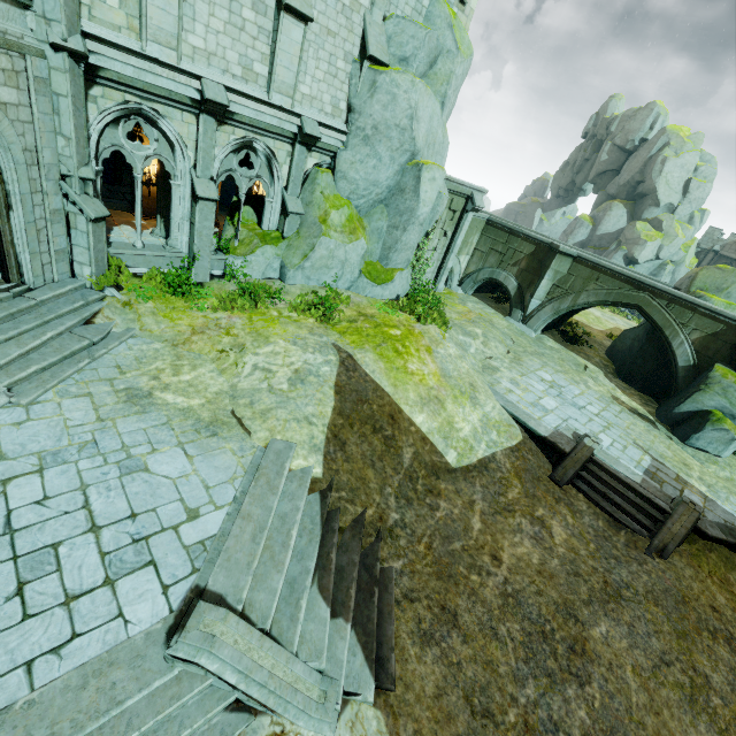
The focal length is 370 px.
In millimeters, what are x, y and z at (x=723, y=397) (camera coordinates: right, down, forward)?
(14674, 1209, 15172)

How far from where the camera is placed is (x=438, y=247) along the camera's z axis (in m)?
20.7

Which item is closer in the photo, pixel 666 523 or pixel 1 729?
pixel 1 729

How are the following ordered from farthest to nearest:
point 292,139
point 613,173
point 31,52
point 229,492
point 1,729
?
point 613,173 → point 292,139 → point 31,52 → point 229,492 → point 1,729

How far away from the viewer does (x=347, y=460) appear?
902 cm

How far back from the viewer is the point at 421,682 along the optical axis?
6305 mm

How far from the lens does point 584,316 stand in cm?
3019

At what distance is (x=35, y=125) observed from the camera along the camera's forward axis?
26.7 ft

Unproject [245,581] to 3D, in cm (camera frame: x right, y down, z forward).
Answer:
(-191, 332, 573)

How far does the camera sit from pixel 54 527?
562 cm

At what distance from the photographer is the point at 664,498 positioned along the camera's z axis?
37.3 feet

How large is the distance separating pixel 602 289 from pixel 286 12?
58.2 ft

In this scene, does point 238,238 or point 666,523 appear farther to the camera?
point 238,238

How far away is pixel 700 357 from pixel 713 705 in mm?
14148

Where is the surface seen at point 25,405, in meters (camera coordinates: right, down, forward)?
(-6.76, 0.74, 7.27)

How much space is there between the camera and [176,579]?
18.2ft

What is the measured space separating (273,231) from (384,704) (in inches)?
550

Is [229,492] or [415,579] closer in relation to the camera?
[229,492]

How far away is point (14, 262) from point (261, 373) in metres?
6.21

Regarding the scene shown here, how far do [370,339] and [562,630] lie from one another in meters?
8.93

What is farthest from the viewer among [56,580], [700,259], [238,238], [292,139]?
[700,259]

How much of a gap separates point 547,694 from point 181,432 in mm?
8844

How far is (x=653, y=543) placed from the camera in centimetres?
1044
